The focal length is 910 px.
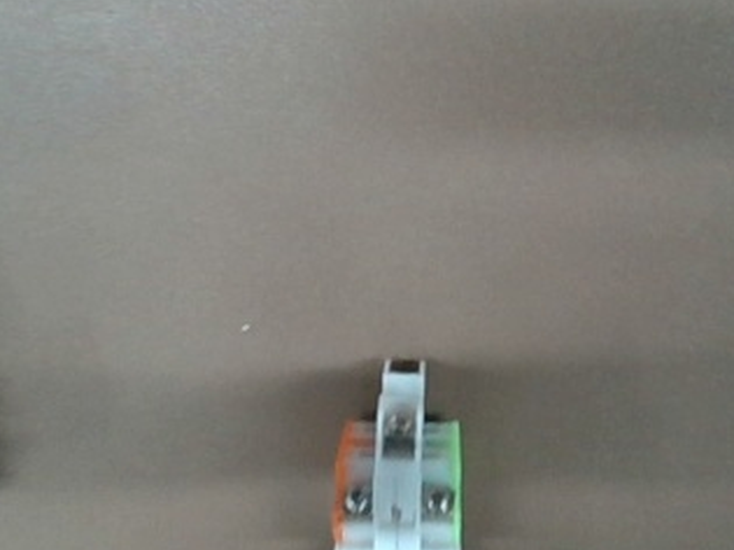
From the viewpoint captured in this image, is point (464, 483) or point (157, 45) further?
point (464, 483)

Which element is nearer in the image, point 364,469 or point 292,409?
point 364,469

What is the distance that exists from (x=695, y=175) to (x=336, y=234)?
90 mm

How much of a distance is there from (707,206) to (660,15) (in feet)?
0.158

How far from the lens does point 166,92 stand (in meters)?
0.221

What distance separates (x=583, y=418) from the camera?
237mm

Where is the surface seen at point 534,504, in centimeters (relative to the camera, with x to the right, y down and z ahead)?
(4.6, 6.3, 24.5)

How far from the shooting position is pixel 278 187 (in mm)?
226

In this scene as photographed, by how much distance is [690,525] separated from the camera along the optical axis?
0.800 ft

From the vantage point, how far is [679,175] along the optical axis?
218 millimetres

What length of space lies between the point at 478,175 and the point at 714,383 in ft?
0.275

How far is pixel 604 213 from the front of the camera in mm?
222

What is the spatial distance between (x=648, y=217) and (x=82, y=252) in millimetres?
143

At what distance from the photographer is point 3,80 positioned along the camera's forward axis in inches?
8.78

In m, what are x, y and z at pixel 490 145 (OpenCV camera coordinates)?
(0.030, -0.031, 0.219)

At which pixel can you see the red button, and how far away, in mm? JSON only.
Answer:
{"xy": [399, 525], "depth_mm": 208}

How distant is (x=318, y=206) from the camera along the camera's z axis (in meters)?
0.226
